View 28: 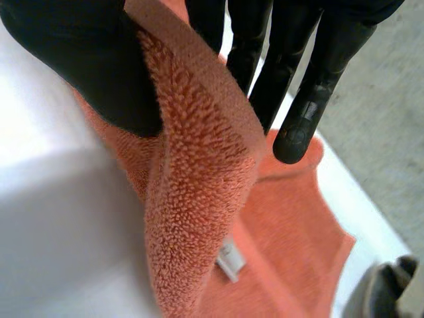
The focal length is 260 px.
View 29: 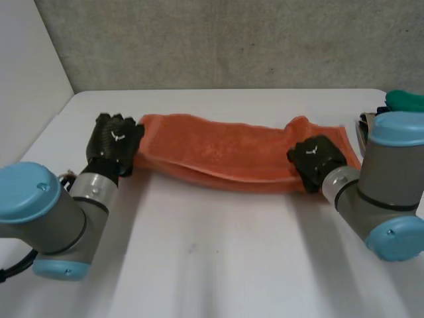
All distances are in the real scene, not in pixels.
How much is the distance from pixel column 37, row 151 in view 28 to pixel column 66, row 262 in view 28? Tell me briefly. ~2.7 in
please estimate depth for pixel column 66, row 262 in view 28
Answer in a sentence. It's about 5.3 in away.
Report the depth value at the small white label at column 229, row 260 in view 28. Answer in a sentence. It's roughly 7.9 in from the lens.
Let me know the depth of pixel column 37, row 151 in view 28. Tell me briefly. About 6.1 in.
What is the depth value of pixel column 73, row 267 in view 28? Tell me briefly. Roughly 5.3 in from the viewpoint.
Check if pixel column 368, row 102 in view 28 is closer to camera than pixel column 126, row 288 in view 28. No.
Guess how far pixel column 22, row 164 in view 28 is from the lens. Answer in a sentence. Its depth is about 5.8 in.
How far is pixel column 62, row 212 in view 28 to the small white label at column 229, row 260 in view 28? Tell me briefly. Roughly 4.9 in.
